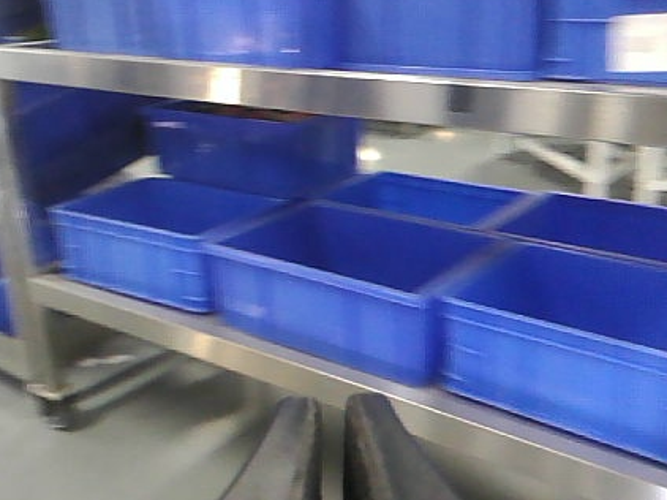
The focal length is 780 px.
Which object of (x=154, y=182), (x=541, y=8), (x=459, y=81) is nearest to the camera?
(x=459, y=81)

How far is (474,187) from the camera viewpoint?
175.2cm

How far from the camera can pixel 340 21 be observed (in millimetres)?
1255

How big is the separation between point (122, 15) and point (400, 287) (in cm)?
74.5

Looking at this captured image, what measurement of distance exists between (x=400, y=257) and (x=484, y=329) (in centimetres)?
42.9

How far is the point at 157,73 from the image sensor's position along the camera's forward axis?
129.5 centimetres

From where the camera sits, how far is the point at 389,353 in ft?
4.125

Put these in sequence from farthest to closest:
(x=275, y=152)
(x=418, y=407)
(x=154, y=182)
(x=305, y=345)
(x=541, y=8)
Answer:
(x=154, y=182) > (x=275, y=152) > (x=305, y=345) > (x=418, y=407) > (x=541, y=8)

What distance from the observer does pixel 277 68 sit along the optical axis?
1.156 meters

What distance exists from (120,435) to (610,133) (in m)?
1.322

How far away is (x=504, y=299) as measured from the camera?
1.377 m

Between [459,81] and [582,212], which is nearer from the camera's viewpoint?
[459,81]

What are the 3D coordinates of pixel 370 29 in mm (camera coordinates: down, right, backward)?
(-345, 59, -1229)

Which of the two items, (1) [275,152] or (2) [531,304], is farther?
(1) [275,152]

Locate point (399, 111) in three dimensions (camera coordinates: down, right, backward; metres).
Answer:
(-0.182, 0.087, -1.031)

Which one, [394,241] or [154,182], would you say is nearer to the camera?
[394,241]

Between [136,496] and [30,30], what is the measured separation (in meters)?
1.026

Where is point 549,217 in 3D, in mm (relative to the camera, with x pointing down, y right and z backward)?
(-68, 454, -1649)

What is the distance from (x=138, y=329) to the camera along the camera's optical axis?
153.7 cm

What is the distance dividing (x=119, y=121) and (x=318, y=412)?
194.3cm

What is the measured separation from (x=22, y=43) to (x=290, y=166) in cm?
60.3

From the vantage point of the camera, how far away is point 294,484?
0.289 feet

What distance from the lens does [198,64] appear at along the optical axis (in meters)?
1.244
